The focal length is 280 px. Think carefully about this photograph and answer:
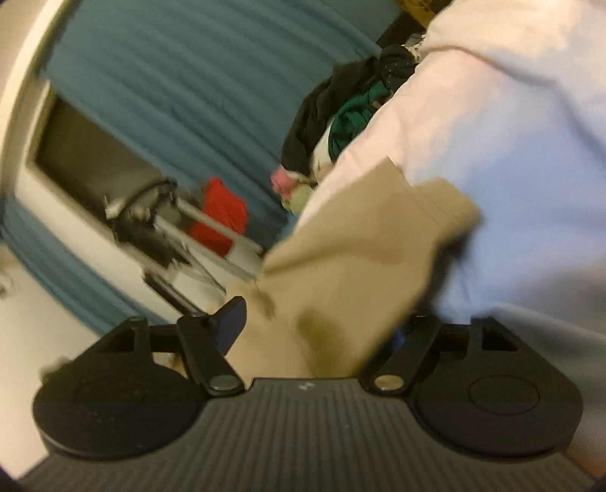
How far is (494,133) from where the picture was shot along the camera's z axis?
119 mm

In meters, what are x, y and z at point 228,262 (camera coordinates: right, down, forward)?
(-0.268, 0.083, 0.919)

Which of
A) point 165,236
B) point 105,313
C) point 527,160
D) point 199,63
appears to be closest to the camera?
point 527,160

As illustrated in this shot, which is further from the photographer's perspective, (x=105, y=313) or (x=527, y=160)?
(x=105, y=313)

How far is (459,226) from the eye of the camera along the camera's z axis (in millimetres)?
101

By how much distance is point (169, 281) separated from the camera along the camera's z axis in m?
1.599

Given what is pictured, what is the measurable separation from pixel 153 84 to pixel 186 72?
0.613 feet

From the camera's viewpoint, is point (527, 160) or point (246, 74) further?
point (246, 74)

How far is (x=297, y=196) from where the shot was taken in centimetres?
108.9

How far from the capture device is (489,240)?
0.098 metres

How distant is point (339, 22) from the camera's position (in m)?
0.997

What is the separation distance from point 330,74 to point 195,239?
0.924 meters

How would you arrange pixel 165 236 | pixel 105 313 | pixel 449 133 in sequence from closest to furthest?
pixel 449 133 < pixel 165 236 < pixel 105 313

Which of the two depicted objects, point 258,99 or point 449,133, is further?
point 258,99

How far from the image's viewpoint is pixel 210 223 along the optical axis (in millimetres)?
1014

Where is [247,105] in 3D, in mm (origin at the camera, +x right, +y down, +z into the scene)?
(-283, -610, 1179)

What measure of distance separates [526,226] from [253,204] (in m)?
1.278

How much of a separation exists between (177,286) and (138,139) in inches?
35.90

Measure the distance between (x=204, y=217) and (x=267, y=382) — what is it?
1.034m

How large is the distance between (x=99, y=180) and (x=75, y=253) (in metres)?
0.551

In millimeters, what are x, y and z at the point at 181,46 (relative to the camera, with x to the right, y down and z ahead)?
(-609, -914, 1023)

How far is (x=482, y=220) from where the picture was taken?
0.105 metres

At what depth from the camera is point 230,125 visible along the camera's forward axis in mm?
1205
